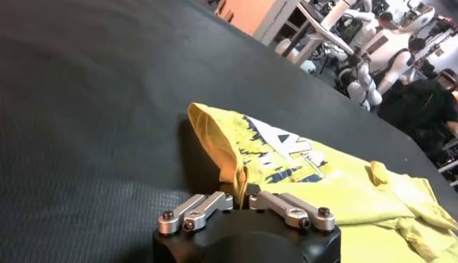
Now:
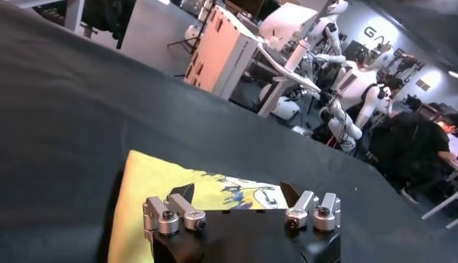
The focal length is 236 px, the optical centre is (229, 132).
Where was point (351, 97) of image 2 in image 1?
[377, 61]
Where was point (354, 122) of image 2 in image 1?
[376, 88]
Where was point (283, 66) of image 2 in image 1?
[319, 22]
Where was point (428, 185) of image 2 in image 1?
[427, 153]
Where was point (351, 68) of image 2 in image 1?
[381, 28]
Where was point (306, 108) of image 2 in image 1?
[319, 67]
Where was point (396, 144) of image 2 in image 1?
[405, 112]
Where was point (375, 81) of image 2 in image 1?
[406, 46]
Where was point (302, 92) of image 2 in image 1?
[325, 51]
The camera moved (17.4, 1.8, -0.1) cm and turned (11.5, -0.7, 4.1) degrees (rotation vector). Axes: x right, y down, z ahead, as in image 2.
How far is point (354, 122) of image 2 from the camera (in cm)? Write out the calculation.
Same point in image 1: (376, 88)
Lens distortion: small
Corrected for the turn = (376, 88) rotated by (-11.5, 0.7, -4.1) degrees = (375, 125)
Parallax in x = 375 - 354 = 21 px
Pixels from centre = 375 - 229 = 146 px
Depth = (focal length × move right - pixels from centre × move ahead) / parallax = (236 × 17.4 - 146 × (-0.1)) / 21 = (4106.4 - (-14.6)) / 21 = 4121 / 21 = 196.2 cm
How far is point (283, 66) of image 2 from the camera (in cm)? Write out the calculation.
Same point in image 1: (319, 22)
Lens distortion: small
Corrected for the turn = (319, 22) rotated by (-11.5, 0.7, -4.1) degrees = (310, 69)
Parallax in x = 310 - 283 = 27 px
Pixels from centre = 310 - 229 = 81 px
Depth = (focal length × move right - pixels from centre × move ahead) / parallax = (236 × 17.4 - 81 × (-0.1)) / 27 = (4106.4 - (-8.1)) / 27 = 4114.5 / 27 = 152.4 cm
